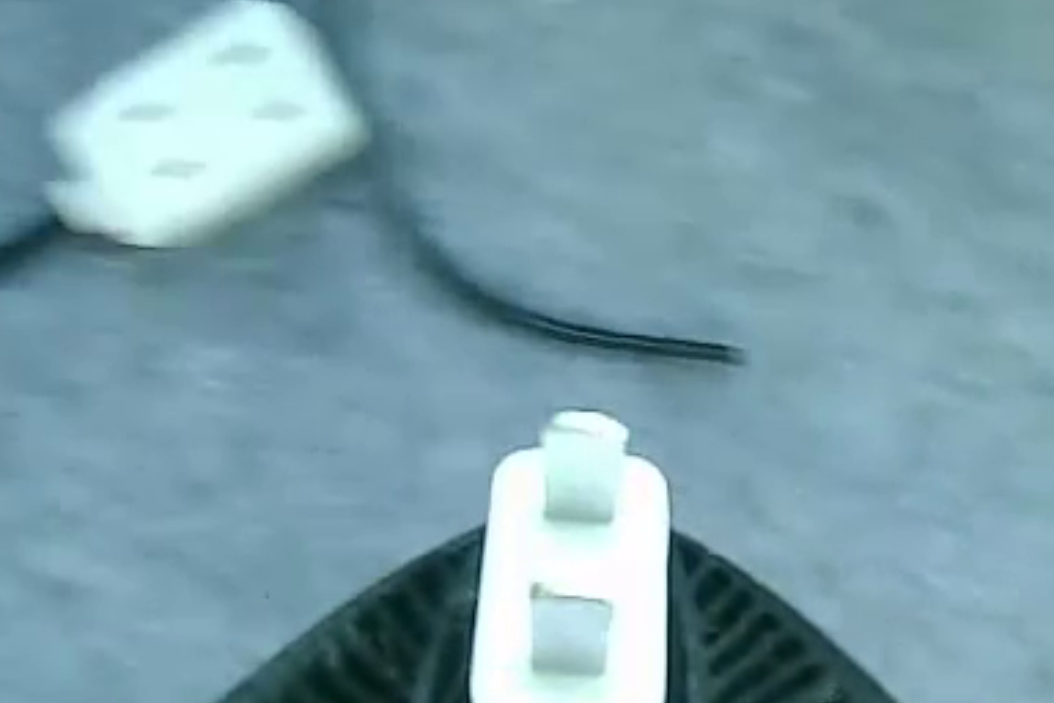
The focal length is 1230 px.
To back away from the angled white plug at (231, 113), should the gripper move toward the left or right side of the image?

right

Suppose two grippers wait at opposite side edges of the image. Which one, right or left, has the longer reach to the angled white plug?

right

